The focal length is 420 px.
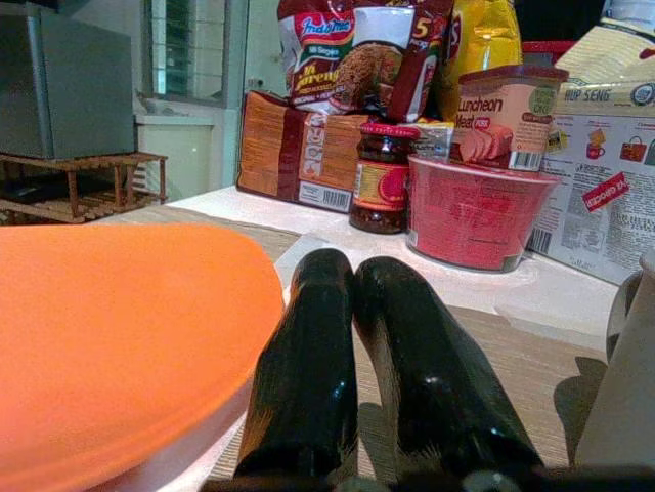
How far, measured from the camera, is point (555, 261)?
40.9 centimetres

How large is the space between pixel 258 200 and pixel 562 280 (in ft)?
1.096

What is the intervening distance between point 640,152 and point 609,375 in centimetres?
27.1

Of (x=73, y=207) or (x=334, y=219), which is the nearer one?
(x=334, y=219)

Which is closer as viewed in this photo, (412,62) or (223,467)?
(223,467)

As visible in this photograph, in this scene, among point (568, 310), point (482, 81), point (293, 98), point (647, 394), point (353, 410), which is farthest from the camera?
point (293, 98)

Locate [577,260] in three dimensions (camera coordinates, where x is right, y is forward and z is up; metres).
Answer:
(0.238, 0.385, -0.019)

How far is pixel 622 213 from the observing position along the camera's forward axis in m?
0.344

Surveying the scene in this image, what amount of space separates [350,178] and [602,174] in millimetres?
244

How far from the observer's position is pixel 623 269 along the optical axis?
349 millimetres

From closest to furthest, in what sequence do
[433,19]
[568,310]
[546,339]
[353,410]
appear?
1. [353,410]
2. [546,339]
3. [568,310]
4. [433,19]

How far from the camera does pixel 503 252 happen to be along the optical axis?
34.3cm

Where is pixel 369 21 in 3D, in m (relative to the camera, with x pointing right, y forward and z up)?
(0.046, 0.423, 0.227)

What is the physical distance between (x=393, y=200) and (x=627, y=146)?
0.659 ft

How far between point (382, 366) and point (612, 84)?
387mm

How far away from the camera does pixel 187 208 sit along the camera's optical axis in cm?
42.2

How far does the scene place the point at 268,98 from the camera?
0.499 m

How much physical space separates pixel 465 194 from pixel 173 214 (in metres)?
0.263

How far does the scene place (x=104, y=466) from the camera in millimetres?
111

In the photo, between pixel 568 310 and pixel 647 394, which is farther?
pixel 568 310

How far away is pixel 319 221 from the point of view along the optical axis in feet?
1.463

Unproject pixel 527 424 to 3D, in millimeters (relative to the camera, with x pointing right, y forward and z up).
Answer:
(83, 167, -75)

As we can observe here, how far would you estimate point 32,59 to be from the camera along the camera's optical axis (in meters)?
1.202
